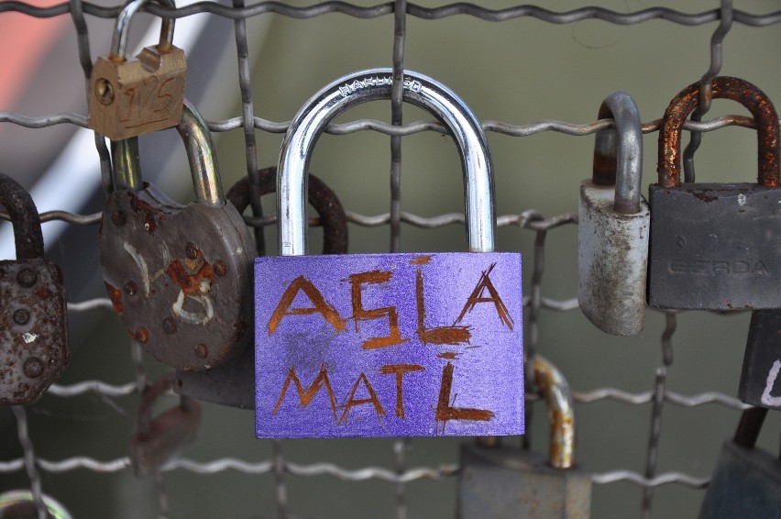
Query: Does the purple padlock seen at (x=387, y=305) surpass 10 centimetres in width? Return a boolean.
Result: false
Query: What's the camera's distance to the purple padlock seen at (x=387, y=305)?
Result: I'd estimate 25.3 centimetres.
